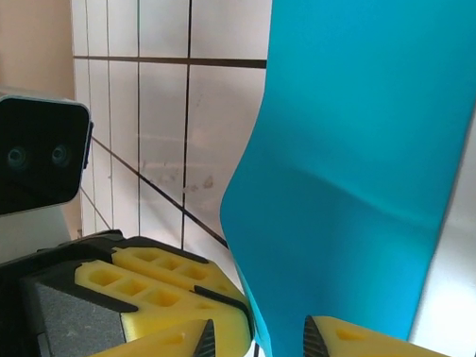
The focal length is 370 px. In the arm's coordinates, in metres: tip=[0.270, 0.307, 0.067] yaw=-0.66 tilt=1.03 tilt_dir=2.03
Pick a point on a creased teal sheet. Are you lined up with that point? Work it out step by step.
Creased teal sheet: pixel (334, 202)
Where the gripper would land if it went straight down: (397, 293)
Gap right in the image: about -0.028 m
Gap up in the image: about 0.028 m
Image right, in the arm's axes = (cos(yaw), sin(yaw)) = (cos(-0.66), sin(-0.66)) = (0.790, -0.613)
Image up, in the arm's axes = (-sin(yaw), cos(yaw)) = (0.613, 0.790)
Move = gap right * image right + gap up * image up = -0.028 * (0.790, -0.613) + 0.028 * (0.613, 0.790) = (-0.005, 0.039) m
New position = tip + move = (0.270, 0.307) + (-0.005, 0.039) = (0.265, 0.346) m
Distance to move = sqrt((-0.005)^2 + 0.039^2) = 0.039 m
Lined up (within 0.02 m)? 0.039 >= 0.02, so no
